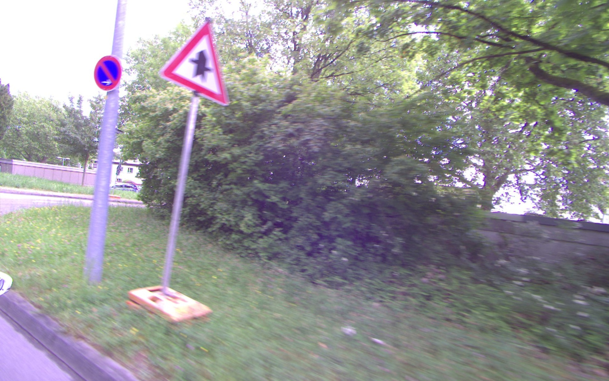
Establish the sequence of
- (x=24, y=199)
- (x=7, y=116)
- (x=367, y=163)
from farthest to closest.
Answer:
(x=7, y=116)
(x=24, y=199)
(x=367, y=163)

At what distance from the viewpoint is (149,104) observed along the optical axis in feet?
28.0

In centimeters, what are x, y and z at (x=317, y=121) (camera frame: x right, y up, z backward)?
(21, 134, -560)

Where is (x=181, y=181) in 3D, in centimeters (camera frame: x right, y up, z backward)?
(-308, 43, -779)

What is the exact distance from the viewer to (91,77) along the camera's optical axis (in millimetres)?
3697

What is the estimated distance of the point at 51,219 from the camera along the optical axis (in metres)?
7.39

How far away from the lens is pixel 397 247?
4857 millimetres

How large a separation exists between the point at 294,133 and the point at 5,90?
33.8 meters

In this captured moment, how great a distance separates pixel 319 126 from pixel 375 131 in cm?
101

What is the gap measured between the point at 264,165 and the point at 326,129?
209 centimetres

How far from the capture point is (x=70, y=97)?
75.4ft

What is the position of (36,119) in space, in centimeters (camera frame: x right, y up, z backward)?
(-5810, 1638, -6740)

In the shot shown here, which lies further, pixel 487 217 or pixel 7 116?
pixel 7 116

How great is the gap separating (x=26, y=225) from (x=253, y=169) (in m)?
4.71

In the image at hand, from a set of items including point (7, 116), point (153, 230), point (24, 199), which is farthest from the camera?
point (7, 116)

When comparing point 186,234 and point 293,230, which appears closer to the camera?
point 293,230

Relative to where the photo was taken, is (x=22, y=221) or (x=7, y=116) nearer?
(x=22, y=221)

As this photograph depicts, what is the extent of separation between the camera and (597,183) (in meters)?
20.2

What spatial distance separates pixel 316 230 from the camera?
5640 mm

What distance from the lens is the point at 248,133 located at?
6716 millimetres

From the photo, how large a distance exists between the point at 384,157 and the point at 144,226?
20.5 ft

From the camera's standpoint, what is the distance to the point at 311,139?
540 cm

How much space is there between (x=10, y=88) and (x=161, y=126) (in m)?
29.7
